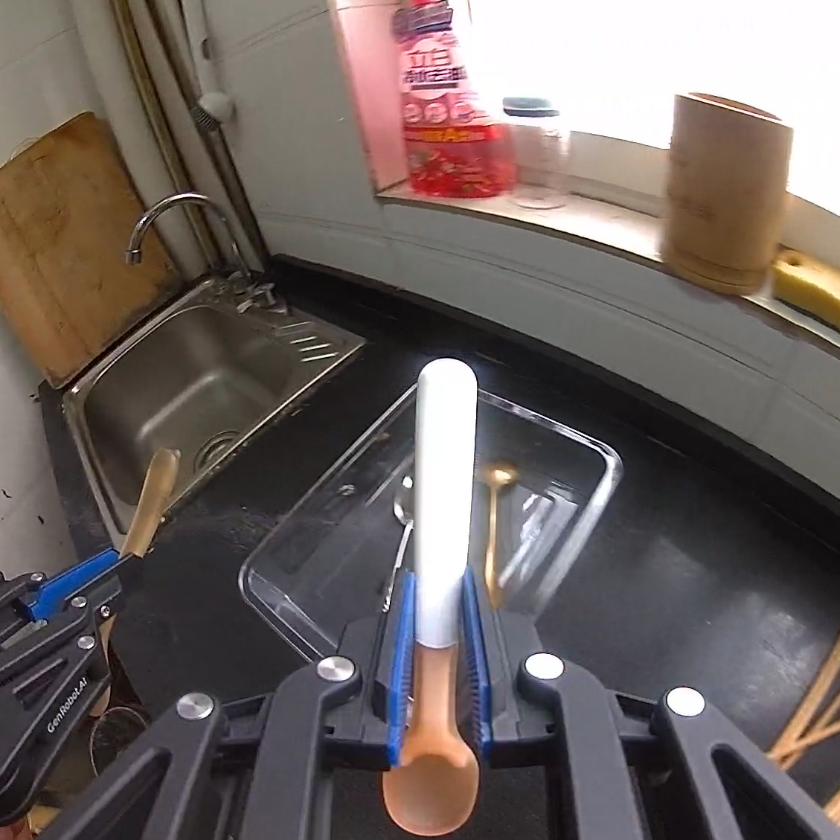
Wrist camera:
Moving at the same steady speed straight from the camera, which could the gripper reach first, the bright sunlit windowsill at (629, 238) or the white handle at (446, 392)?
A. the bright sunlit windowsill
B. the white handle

B

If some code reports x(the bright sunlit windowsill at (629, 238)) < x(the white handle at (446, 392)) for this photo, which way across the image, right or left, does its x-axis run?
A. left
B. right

A

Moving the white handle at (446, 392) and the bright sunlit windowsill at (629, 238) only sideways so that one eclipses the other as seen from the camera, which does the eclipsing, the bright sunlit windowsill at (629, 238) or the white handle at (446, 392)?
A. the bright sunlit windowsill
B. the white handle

B

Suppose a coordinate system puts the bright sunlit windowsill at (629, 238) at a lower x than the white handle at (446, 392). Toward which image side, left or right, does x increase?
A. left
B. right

A

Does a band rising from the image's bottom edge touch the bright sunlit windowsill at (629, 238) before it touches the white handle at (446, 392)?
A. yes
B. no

B

